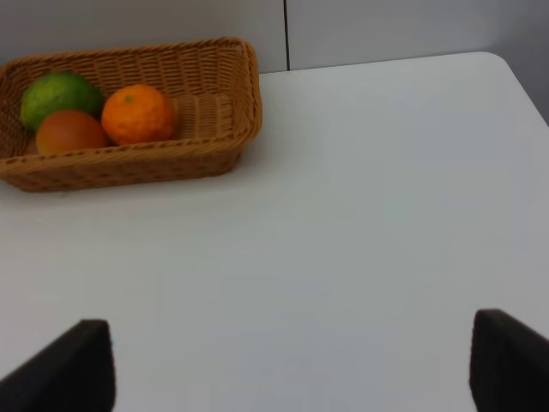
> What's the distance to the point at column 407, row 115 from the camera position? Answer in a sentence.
Along the camera's viewing axis, the point at column 407, row 115 is 57.6 cm out.
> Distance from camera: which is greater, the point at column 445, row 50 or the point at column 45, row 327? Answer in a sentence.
Depth comparison of the point at column 445, row 50 and the point at column 45, row 327: the farther is the point at column 445, row 50.
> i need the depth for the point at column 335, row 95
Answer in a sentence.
The scene depth at the point at column 335, row 95 is 61.2 cm.
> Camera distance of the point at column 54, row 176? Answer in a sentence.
The range from the camera to the point at column 54, row 176 is 49.4 cm.
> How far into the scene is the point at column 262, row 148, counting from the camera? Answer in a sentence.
The point at column 262, row 148 appears at a camera distance of 55.9 cm.
